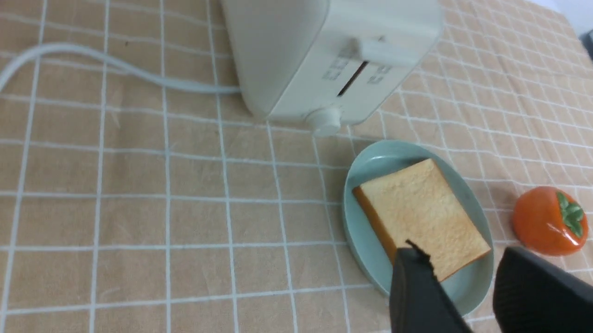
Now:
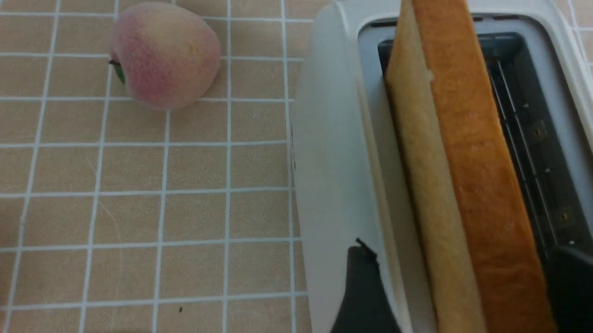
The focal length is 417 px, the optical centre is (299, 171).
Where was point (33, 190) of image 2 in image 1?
out of view
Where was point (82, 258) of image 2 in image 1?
out of view
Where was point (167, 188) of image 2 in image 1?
out of view
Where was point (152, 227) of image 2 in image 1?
out of view
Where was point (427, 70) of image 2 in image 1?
out of view
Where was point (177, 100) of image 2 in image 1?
out of view
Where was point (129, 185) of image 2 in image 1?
out of view
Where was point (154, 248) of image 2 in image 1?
out of view
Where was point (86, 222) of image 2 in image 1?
out of view
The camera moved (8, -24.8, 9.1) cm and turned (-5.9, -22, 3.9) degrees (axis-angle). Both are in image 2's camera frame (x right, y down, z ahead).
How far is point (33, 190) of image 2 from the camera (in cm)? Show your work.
Match in image 1: out of view, so can't triangulate
Depth ≈ 29.9 cm
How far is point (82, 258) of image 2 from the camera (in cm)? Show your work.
Match in image 1: out of view, so can't triangulate
Depth ≈ 29.0 cm
